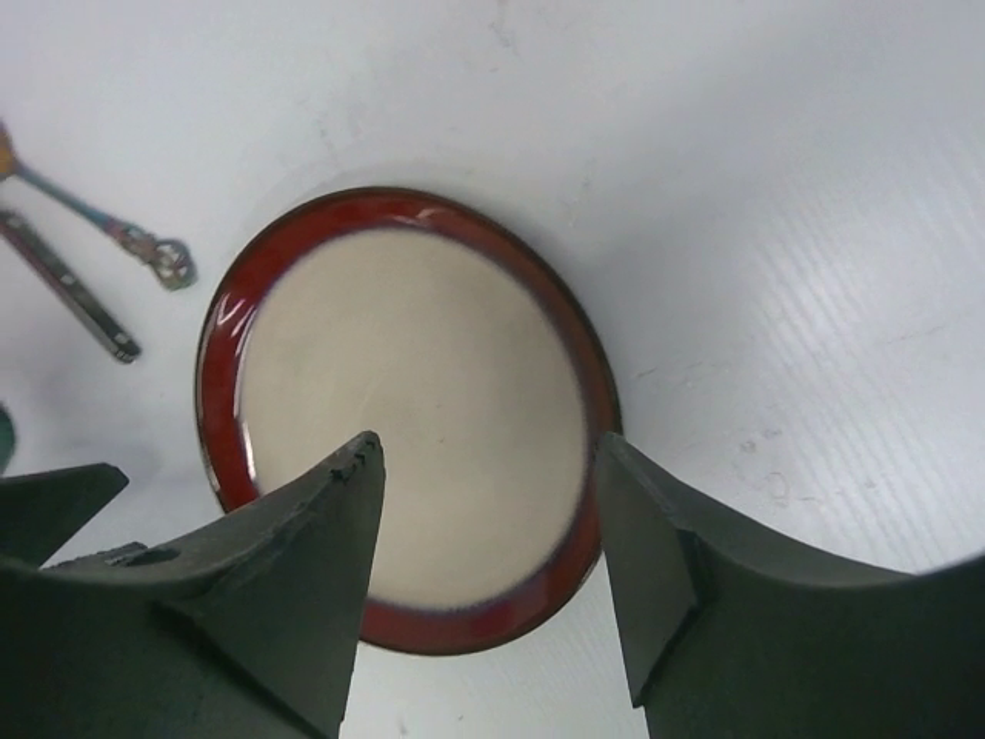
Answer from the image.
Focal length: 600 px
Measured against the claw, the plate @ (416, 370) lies left.
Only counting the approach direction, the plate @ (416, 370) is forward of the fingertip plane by 8.9 cm.
